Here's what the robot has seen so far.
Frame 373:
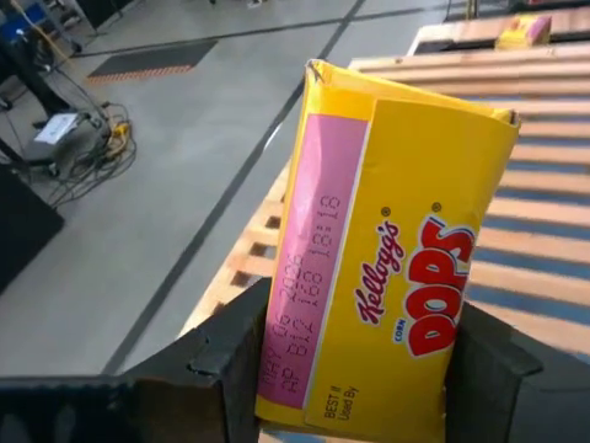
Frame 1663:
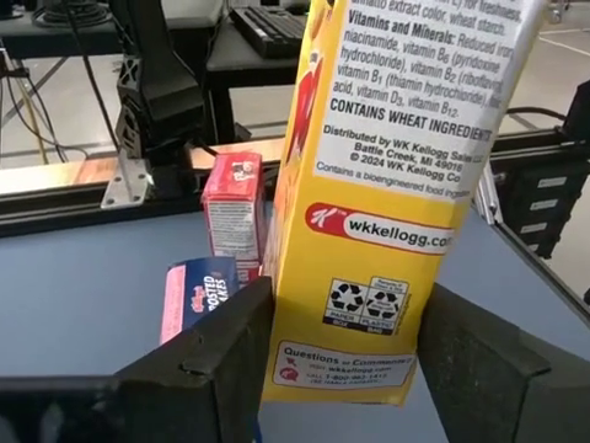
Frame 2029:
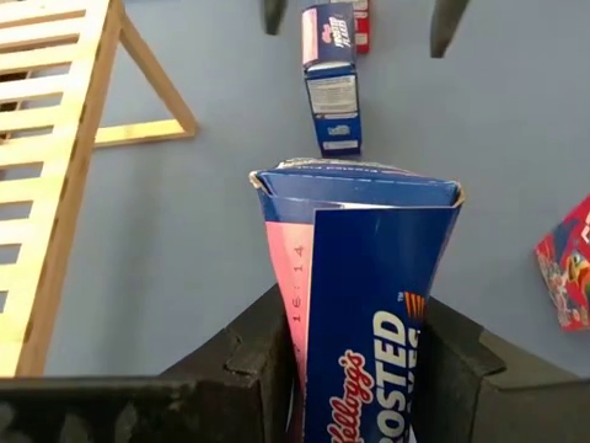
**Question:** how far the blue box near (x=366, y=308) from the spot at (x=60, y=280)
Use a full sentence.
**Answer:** From the blue box near (x=366, y=308) to the spot at (x=60, y=280) it is 0.22 m.

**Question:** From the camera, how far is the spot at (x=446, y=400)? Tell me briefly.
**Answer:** The camera depth at the spot at (x=446, y=400) is 0.07 m.

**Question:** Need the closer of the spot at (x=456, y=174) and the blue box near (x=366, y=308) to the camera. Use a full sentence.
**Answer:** Of the spot at (x=456, y=174) and the blue box near (x=366, y=308), the shallower in depth is the blue box near (x=366, y=308).

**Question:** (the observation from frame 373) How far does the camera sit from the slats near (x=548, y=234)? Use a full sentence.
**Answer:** Seen from the camera, the slats near (x=548, y=234) lie at a depth of 0.24 m.

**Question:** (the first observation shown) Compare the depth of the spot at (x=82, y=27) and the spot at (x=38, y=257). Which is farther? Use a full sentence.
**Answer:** Comparing how far the spot at (x=82, y=27) and the spot at (x=38, y=257) are from the camera, the farther is the spot at (x=82, y=27).

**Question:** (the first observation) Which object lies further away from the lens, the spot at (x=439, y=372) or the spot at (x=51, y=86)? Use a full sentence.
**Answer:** Between the spot at (x=439, y=372) and the spot at (x=51, y=86), the greater distance from the camera belongs to the spot at (x=51, y=86).

